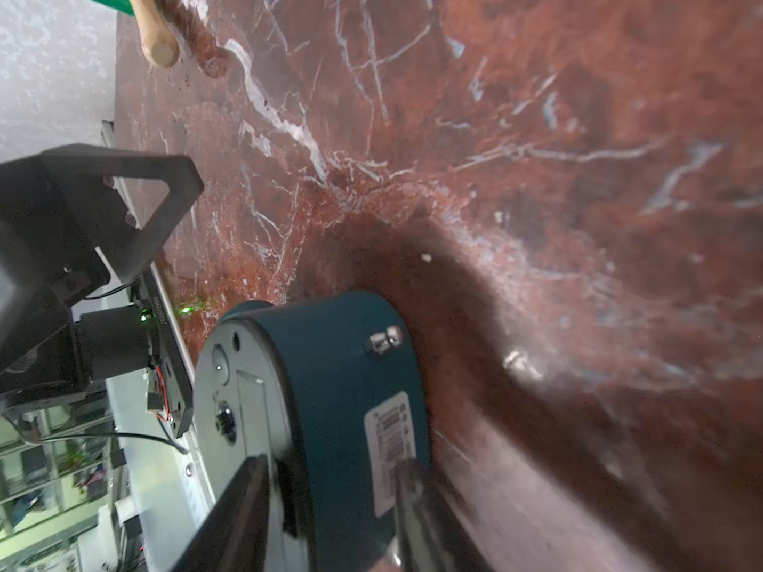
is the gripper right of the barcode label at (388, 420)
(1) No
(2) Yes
(1) No
